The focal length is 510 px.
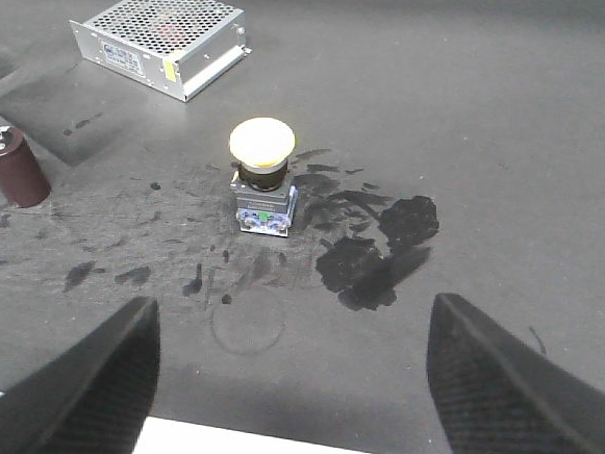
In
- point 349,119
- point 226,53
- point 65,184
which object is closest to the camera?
point 65,184

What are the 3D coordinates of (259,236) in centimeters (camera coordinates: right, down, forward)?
(-2.9, 0.7, 35.2)

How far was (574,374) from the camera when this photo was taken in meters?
0.29

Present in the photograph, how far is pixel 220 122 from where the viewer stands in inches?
16.86

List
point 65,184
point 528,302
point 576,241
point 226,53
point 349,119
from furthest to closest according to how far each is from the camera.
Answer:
point 226,53 → point 349,119 → point 65,184 → point 576,241 → point 528,302

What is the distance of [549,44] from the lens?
50.6cm

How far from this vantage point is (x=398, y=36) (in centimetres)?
51.4

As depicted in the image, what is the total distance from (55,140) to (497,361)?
0.41 metres

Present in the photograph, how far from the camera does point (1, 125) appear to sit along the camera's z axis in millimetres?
425

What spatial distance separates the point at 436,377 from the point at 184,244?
255mm

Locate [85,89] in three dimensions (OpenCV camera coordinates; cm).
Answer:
(-19.4, -12.4, 45.7)

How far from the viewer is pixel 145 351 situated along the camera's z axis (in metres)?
0.11

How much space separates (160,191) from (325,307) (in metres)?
0.15

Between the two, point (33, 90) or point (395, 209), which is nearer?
point (395, 209)

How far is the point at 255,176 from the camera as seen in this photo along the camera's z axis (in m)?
0.31

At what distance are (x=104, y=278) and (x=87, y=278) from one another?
0.01 metres

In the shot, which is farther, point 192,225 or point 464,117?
point 464,117

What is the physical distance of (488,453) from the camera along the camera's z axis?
0.09m

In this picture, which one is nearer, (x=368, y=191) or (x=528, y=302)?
(x=528, y=302)

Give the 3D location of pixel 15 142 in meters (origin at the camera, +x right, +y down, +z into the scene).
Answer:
(-0.188, -0.056, 0.337)

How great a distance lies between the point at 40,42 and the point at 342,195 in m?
0.36

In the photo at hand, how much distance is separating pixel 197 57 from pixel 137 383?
0.38m

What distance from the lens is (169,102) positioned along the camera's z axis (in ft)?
1.46
